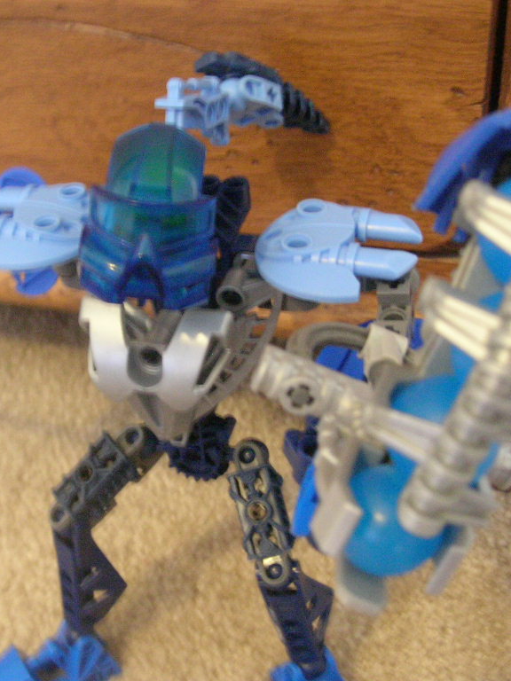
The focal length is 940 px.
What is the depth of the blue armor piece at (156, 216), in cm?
21.7
